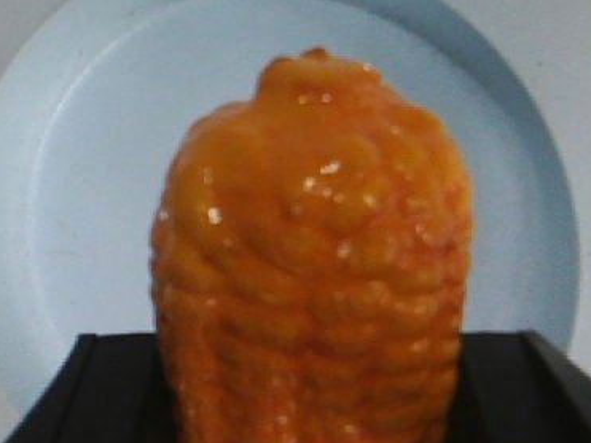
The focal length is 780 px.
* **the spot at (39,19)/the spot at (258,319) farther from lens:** spot at (39,19)
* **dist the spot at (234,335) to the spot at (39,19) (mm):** 190
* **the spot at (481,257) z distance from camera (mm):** 237
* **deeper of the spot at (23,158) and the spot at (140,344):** spot at (23,158)
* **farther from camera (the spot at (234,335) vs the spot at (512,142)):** spot at (512,142)
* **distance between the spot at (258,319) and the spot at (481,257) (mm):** 155
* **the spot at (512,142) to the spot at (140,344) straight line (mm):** 152
